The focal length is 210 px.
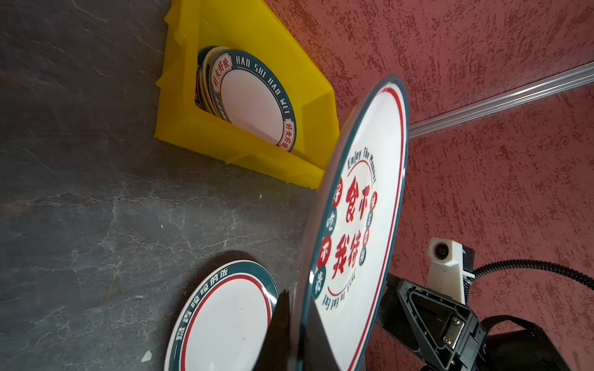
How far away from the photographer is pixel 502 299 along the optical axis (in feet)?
1.75

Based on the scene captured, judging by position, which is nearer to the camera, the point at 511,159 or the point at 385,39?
the point at 385,39

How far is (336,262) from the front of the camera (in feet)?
0.45

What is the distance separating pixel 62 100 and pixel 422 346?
41.7 centimetres

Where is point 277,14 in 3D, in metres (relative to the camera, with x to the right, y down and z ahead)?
(-0.033, -0.305, 0.401)

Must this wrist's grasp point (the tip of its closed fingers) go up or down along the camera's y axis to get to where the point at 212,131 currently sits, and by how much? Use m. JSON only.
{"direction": "up", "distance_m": 0.102}

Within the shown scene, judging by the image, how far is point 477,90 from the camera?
23.28 inches

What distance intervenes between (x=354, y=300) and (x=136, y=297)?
21.6 cm

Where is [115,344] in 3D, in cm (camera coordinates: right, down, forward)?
(-16.8, 14.1, 19.5)

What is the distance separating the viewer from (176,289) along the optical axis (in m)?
0.24

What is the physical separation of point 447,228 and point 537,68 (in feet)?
1.44

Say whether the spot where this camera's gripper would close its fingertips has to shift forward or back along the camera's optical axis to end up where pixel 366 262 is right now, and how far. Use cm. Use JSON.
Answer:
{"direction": "forward", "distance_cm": 9.8}

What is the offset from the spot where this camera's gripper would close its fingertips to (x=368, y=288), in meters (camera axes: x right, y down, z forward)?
(0.067, 0.039, 0.095)

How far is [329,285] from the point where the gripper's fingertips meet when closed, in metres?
0.05

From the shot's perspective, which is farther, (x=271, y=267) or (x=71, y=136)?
(x=271, y=267)

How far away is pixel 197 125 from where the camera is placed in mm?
205

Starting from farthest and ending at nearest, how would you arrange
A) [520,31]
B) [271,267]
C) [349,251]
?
[520,31], [271,267], [349,251]

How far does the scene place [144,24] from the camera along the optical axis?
27.2 cm

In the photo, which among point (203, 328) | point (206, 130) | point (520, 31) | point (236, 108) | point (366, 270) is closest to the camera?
point (366, 270)

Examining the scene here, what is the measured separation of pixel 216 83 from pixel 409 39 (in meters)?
0.41

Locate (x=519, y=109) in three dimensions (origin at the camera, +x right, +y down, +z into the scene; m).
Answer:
(0.648, -0.202, 0.600)

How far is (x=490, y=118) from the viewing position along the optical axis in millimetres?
634

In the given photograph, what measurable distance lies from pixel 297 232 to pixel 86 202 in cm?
34.4

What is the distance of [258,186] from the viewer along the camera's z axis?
38.7 centimetres

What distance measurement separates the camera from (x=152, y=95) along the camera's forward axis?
10.35 inches

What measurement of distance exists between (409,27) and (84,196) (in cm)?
57.4

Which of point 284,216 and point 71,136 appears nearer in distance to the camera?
point 71,136
